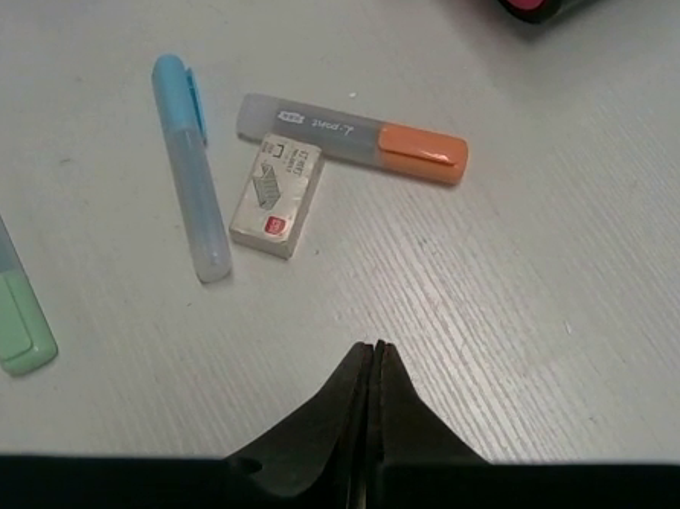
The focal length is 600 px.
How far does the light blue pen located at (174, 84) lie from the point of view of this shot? 0.298 metres
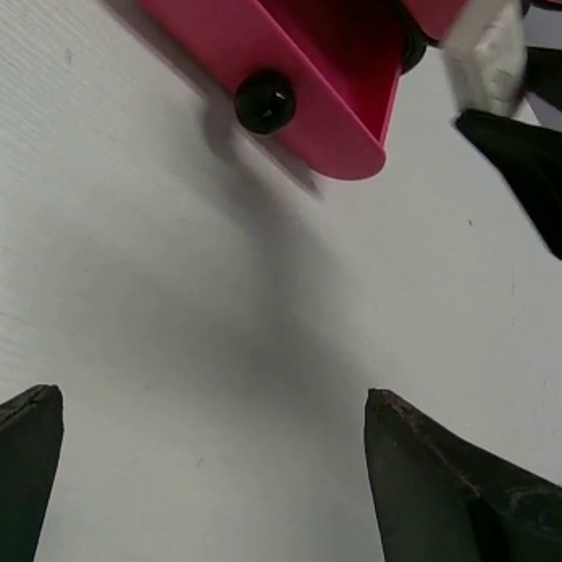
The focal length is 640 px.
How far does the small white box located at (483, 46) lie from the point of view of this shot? 0.234 metres
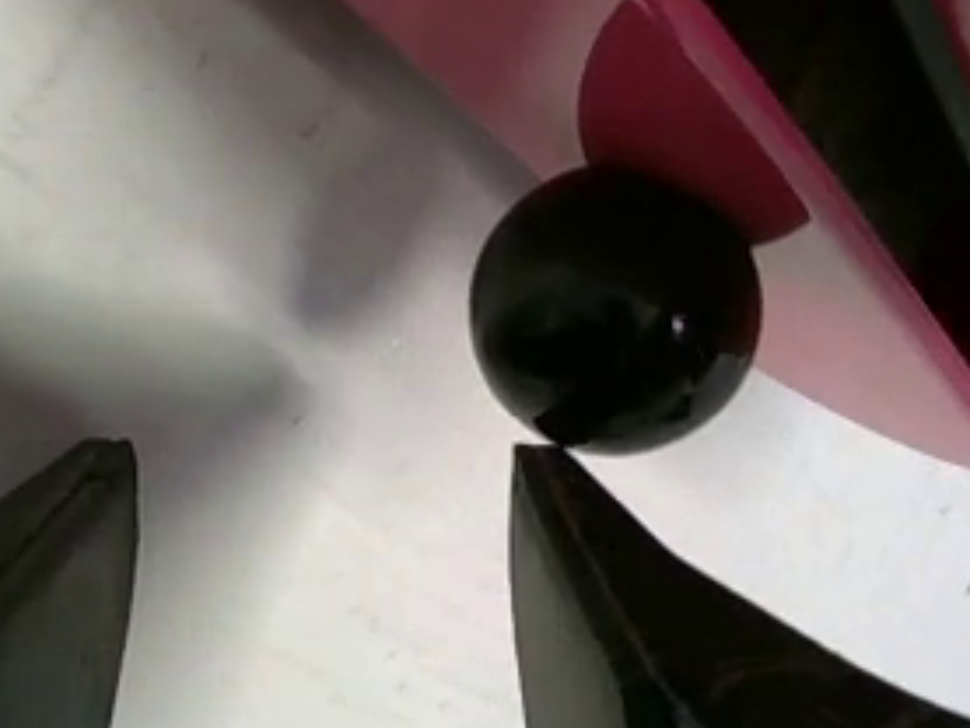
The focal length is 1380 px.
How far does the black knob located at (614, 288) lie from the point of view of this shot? 0.127 metres
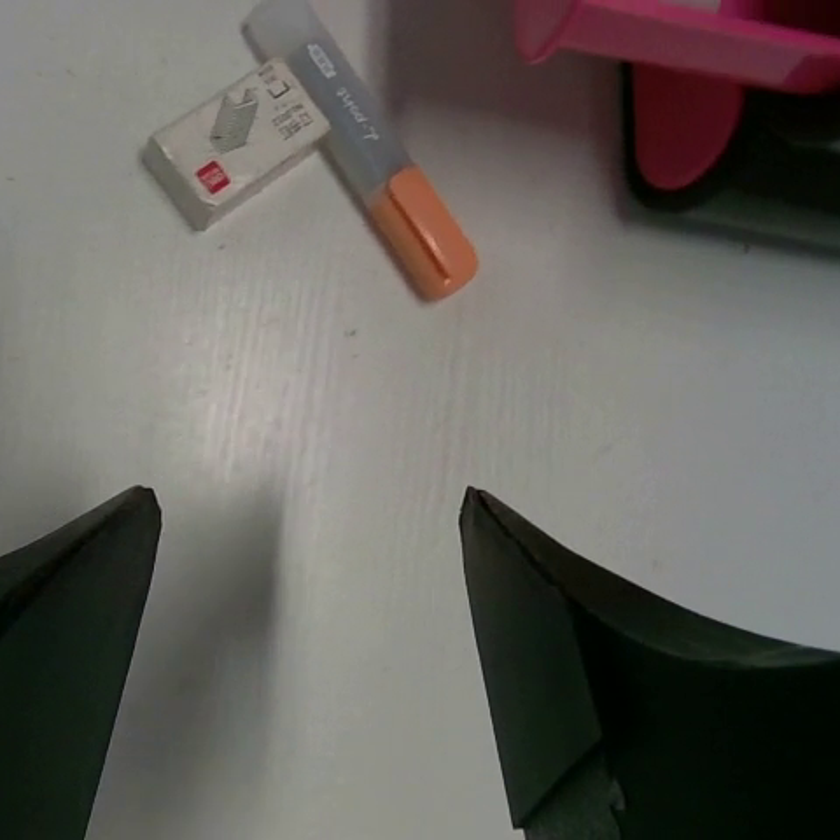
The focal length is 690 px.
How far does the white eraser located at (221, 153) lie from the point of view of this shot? 0.215 metres
